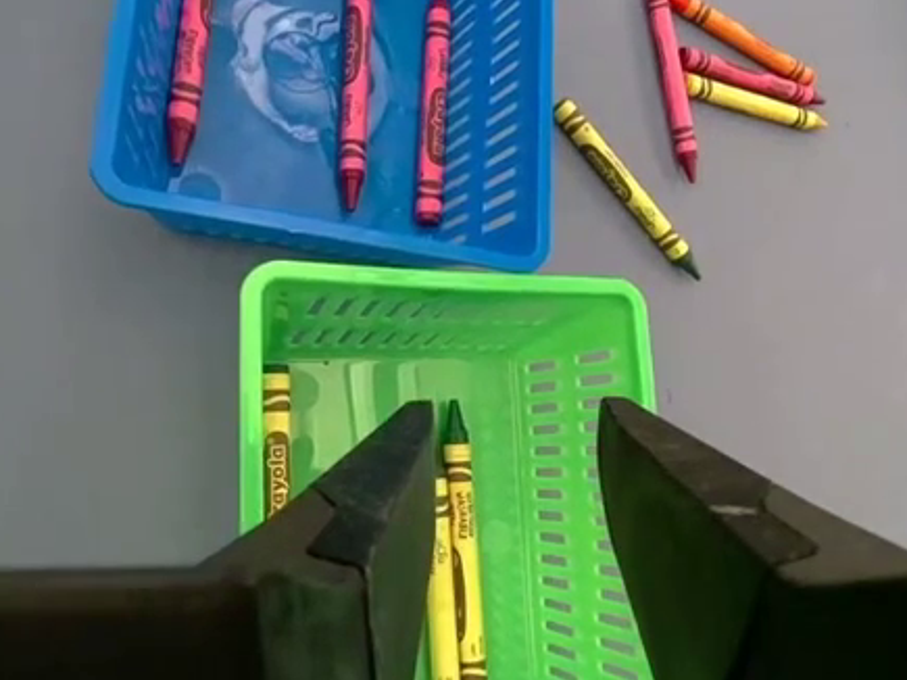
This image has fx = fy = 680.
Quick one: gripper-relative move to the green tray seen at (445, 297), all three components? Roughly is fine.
Left: 12 mm, then up: 1 mm, then forward: 72 mm.
